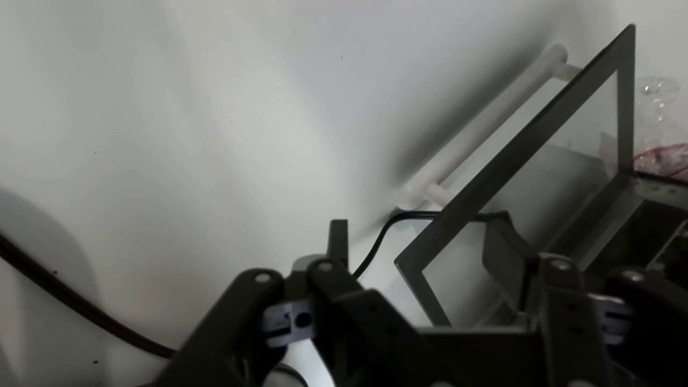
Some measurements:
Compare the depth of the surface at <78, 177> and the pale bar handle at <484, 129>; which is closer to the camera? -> the surface at <78, 177>
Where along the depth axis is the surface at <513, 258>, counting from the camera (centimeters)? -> 14.0 centimeters
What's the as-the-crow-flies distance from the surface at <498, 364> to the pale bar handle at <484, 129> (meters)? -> 0.250 meters
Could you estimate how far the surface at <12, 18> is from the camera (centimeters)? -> 18.6 centimeters
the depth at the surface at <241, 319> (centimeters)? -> 9.7 centimeters
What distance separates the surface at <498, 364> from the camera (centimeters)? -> 8.6 centimeters
